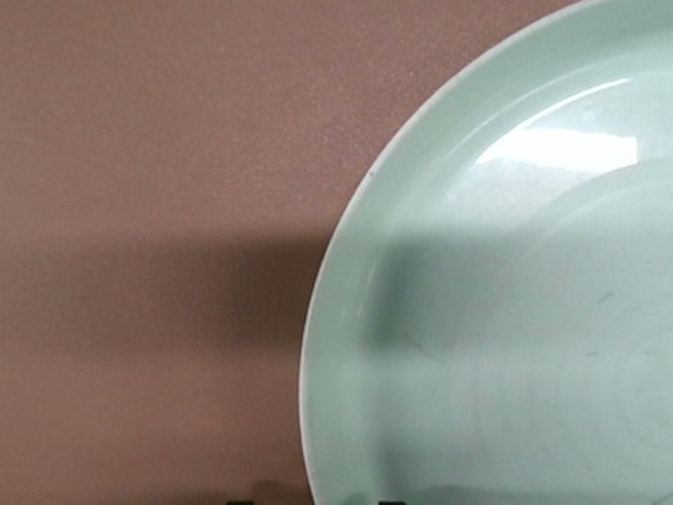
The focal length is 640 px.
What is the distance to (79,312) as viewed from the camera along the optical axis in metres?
0.167

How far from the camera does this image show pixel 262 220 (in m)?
0.160

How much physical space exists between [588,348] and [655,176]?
45 mm

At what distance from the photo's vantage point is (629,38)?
0.147 metres

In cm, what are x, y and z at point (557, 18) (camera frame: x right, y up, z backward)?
(5.0, 5.2, -14.5)

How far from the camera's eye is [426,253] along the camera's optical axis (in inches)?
6.27

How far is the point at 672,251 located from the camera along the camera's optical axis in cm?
15.4

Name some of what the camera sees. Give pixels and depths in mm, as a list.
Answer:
- green plate (624, 341): 158 mm

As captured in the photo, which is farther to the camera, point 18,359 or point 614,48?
point 18,359

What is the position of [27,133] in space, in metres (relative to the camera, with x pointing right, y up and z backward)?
(-0.078, 0.030, -0.164)

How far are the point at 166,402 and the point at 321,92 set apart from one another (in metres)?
0.089

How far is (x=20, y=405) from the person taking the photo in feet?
0.560

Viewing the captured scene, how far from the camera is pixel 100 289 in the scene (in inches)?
6.52

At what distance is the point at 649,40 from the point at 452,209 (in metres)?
0.059

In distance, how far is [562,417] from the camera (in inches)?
6.32

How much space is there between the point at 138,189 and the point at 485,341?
0.316 feet
